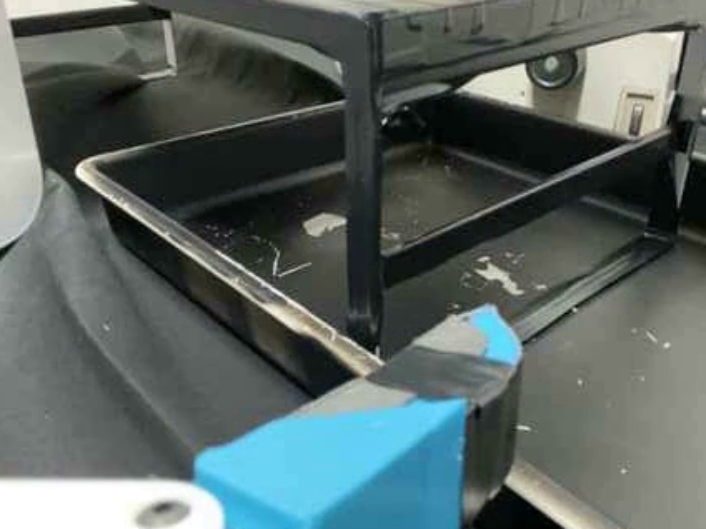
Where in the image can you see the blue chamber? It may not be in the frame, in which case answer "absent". absent
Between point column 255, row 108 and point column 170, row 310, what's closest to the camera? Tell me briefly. Looks like point column 170, row 310.
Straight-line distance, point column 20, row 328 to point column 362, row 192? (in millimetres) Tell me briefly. ~199 mm
